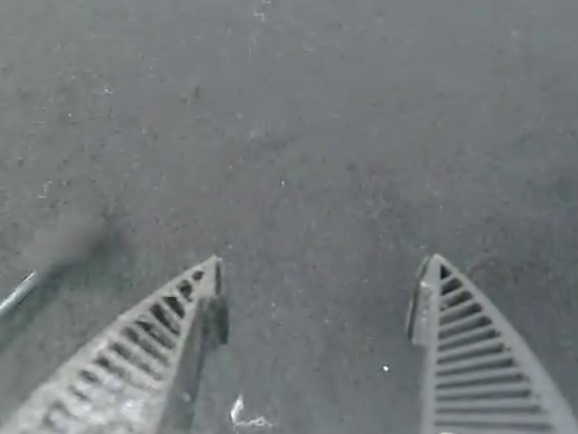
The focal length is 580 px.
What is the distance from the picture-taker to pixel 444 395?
0.095 m

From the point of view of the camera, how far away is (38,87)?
269 millimetres

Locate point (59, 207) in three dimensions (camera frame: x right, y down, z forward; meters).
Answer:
(-0.093, -0.004, 0.237)

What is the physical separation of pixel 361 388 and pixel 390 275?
1.58 inches

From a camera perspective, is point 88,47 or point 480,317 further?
point 88,47

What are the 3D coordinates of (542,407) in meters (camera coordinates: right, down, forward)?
(0.038, 0.029, 0.091)

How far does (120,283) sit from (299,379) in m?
0.076

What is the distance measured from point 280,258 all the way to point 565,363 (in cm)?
9.9

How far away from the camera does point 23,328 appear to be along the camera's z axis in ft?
0.705

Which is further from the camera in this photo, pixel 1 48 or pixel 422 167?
pixel 1 48

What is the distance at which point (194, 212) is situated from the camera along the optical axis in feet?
0.750

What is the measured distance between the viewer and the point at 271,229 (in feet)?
0.727

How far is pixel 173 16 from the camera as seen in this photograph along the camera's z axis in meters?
0.281

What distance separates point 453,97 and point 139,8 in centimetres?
15.8

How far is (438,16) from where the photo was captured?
26.1 cm

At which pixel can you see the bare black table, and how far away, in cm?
[387,54], 25.4 cm

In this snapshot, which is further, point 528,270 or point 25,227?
point 25,227

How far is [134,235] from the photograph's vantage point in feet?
0.745
